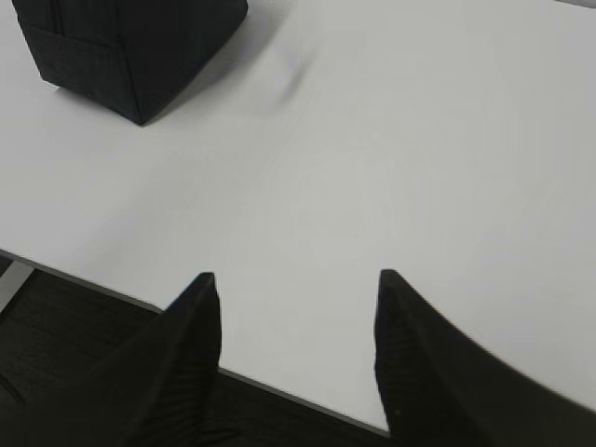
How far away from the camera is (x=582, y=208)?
0.395 metres

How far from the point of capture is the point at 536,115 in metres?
0.460

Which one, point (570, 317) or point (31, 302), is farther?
point (31, 302)

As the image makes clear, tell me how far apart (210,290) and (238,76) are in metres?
0.407

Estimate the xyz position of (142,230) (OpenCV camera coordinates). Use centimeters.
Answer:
(-12.6, 1.9, 36.7)

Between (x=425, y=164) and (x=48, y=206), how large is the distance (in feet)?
1.066

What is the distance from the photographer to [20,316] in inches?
41.51

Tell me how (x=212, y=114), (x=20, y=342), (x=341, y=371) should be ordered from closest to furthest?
(x=341, y=371) < (x=212, y=114) < (x=20, y=342)

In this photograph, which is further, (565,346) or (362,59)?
(362,59)

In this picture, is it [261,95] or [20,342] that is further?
[20,342]

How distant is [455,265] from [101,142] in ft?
1.072

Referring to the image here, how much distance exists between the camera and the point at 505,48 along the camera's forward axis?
52.2 cm

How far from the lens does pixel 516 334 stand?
0.328m

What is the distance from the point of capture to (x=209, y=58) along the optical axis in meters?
0.487

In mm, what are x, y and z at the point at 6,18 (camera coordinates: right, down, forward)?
(-333, -214, 520)

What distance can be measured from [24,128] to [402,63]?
0.383 meters

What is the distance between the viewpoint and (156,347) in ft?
0.266

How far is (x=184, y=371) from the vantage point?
0.085 m

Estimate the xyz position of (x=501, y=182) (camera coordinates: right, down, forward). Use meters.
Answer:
(0.179, -0.021, 0.409)

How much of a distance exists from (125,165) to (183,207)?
0.236 feet

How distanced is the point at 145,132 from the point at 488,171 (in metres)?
0.317

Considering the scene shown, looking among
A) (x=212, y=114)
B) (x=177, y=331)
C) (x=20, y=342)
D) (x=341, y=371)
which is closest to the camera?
(x=177, y=331)

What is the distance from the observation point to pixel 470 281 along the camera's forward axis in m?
0.351
